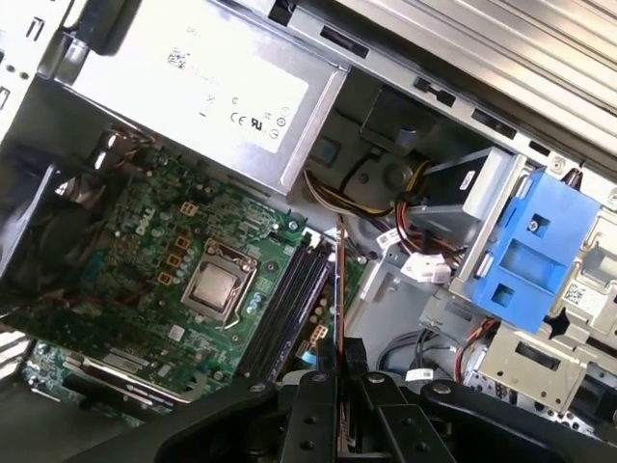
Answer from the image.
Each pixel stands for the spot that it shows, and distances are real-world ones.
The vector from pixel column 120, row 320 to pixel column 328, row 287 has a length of 19cm.
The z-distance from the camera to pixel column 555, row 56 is 20cm.
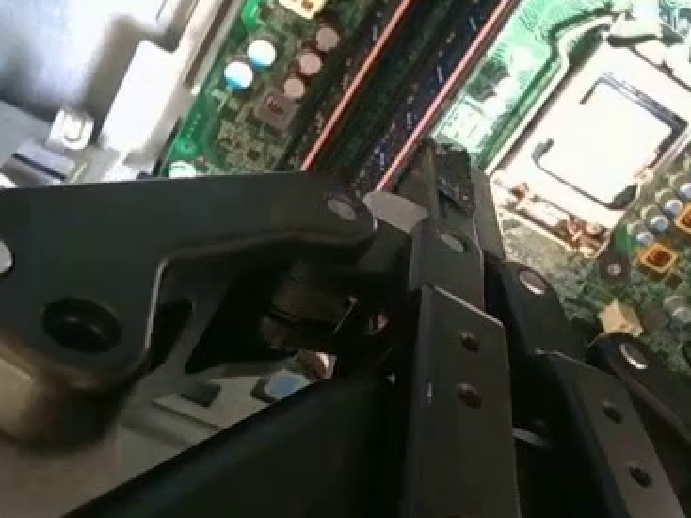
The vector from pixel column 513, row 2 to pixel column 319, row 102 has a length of 7cm.
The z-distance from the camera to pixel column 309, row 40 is 21cm.
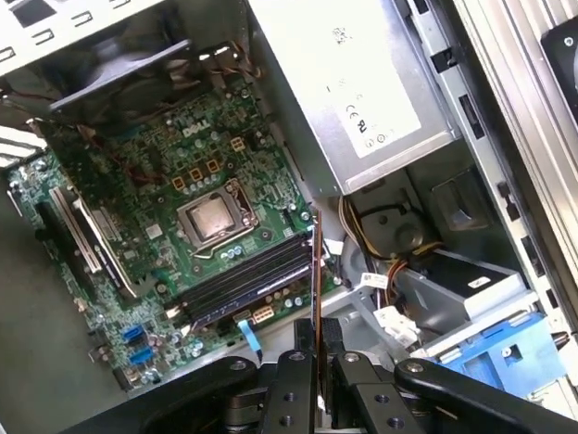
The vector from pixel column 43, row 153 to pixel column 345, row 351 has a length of 35cm.
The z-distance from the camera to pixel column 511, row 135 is 21cm.
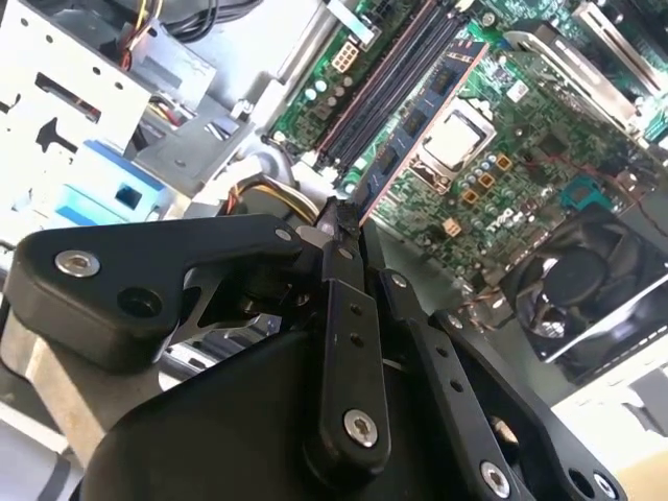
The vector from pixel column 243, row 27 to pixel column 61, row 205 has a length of 19cm.
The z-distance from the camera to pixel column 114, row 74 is 18cm.
